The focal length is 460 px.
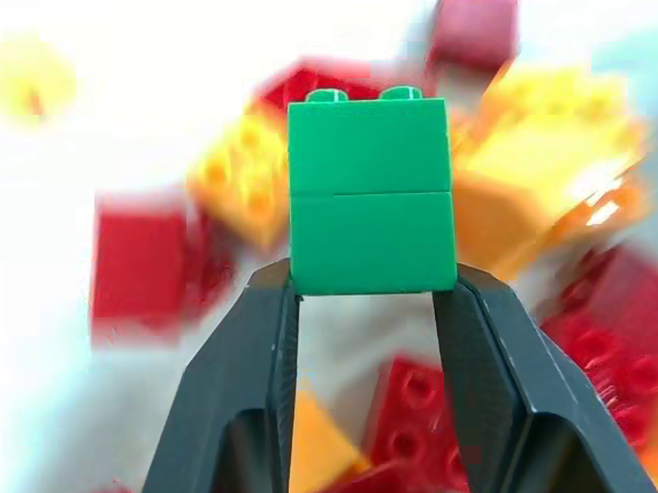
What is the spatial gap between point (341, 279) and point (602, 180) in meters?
0.088

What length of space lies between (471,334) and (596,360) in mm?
77

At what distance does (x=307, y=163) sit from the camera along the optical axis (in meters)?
0.088

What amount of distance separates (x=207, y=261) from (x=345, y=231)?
6.7cm

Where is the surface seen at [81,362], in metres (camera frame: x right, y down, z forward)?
(-0.076, 0.036, 0.139)

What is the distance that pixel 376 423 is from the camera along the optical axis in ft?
0.397

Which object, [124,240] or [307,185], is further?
[124,240]

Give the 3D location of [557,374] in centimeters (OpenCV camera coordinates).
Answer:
(3.2, 1.8, 6.2)

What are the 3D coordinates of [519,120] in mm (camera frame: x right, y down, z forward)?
(57, -38, 135)

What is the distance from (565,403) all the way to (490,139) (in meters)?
0.090

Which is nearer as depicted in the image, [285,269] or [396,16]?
[285,269]

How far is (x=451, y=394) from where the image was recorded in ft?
0.268

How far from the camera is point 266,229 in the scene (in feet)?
0.427

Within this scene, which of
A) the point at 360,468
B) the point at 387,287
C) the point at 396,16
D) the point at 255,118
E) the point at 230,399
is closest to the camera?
the point at 230,399

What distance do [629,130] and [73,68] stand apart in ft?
0.665

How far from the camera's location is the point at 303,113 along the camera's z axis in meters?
0.089

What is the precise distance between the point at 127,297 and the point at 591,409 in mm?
113

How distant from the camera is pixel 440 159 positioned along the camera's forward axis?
86 millimetres

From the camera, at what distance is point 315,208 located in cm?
8.7

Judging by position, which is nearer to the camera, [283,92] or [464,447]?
[464,447]

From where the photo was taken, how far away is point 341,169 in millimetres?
87

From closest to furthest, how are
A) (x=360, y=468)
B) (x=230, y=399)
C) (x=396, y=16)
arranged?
(x=230, y=399) → (x=360, y=468) → (x=396, y=16)

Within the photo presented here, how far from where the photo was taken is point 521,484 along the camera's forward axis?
2.49 inches
